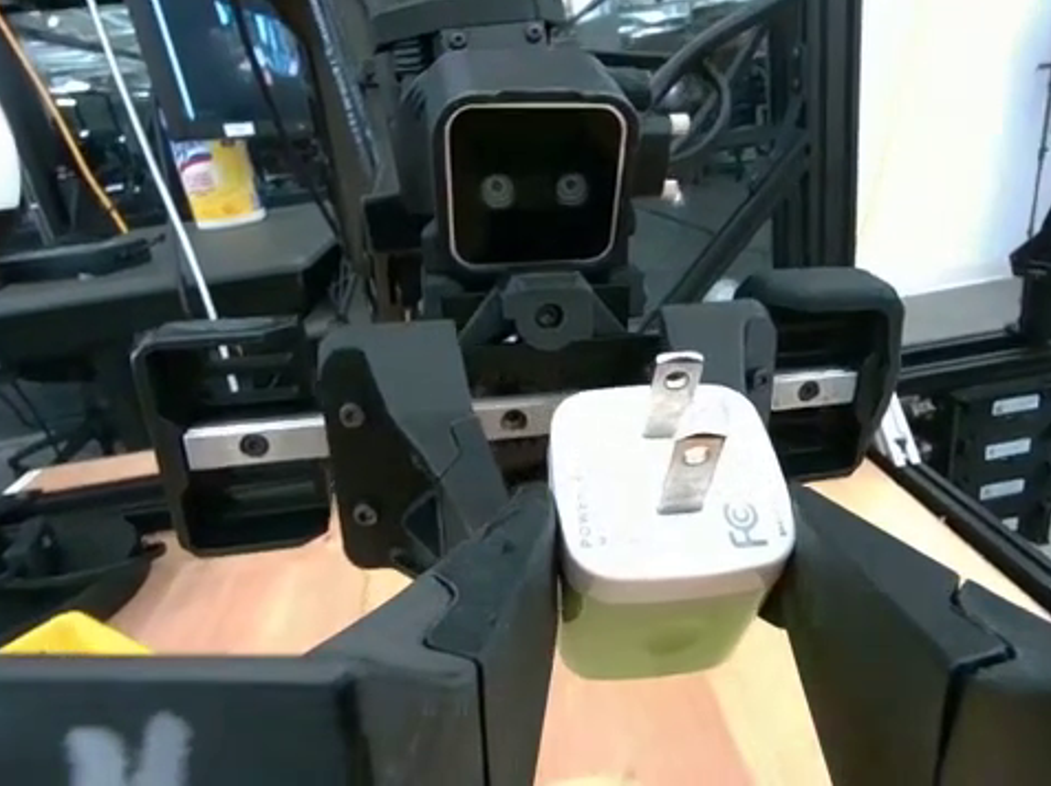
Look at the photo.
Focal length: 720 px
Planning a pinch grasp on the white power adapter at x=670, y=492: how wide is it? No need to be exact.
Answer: ~31 millimeters
